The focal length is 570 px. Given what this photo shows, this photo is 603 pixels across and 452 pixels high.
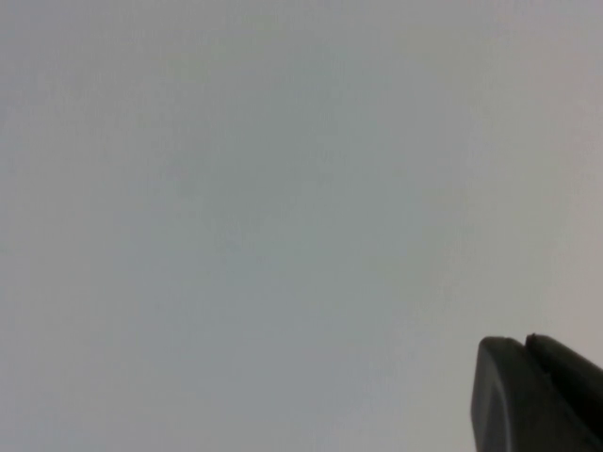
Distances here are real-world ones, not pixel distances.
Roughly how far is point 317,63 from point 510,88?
14.7cm

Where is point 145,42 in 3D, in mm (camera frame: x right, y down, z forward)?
(-114, -137, 419)

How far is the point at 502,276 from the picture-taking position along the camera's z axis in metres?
0.462

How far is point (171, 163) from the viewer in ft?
1.441

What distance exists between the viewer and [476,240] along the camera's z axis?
45.7 centimetres

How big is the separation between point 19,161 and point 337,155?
0.790 ft

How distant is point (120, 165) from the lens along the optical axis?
1.440ft

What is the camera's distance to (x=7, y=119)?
0.427 m

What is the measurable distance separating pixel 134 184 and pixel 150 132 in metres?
0.042

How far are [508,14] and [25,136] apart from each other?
1.208 feet

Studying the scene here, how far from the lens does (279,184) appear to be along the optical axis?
1.457 feet

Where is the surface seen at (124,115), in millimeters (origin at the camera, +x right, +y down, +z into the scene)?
(-133, -87, 430)

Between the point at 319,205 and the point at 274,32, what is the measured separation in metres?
0.133

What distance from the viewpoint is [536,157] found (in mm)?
446

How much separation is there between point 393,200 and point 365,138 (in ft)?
0.173

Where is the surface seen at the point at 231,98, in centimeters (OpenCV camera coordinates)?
(-5.4, -10.0, 43.1)

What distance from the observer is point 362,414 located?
47.7 centimetres

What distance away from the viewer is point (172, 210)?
446mm
